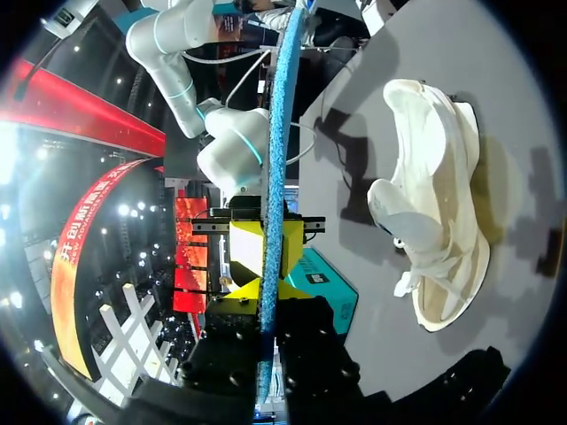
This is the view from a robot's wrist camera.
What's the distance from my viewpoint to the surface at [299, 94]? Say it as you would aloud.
two hundred ten centimetres
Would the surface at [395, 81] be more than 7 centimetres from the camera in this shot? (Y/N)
Y
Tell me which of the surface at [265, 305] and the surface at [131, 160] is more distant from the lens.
the surface at [131, 160]
